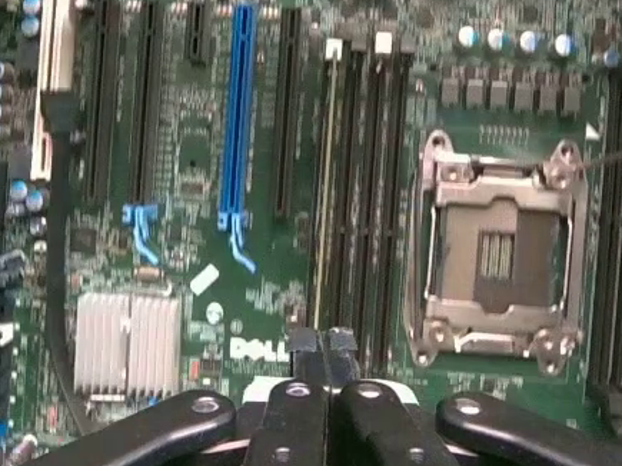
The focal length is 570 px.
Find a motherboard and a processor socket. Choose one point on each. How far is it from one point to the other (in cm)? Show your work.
Motherboard: at (348, 113), depth ≈ 24.7 cm
Processor socket: at (496, 240), depth ≈ 24.5 cm
Offset in the image plane ≈ 8.5 cm
Depth offset = 24.7 - 24.5 = 0.2 cm
Total distance = √(offset in the image plane² + depth offset²) = √(8.5² + 0.2²) = 8.5 cm
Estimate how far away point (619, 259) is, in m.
0.245
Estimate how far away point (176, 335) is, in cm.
24.6
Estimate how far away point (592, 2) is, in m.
0.245
